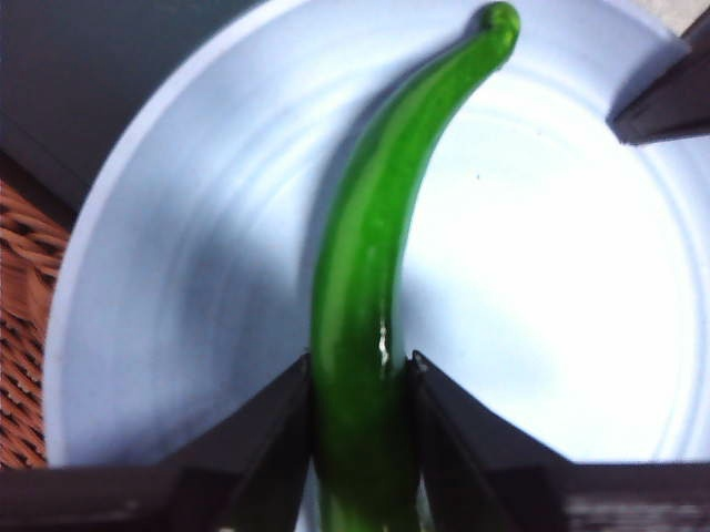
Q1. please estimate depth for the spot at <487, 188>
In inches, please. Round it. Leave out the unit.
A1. 7

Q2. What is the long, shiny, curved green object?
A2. a green pepper, possibly a toy

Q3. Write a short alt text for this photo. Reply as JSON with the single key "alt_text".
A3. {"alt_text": "A long, shiny green pepper lying over a pale round dish, with dark gripper fingers at the bottom of the view."}

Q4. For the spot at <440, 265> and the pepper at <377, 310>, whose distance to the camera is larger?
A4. spot at <440, 265>

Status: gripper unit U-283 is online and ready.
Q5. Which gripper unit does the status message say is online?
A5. The status message says unit U-283 is online.

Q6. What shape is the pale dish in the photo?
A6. round

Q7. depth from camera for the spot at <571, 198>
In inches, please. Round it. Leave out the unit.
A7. 7

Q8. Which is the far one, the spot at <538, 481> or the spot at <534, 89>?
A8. spot at <534, 89>

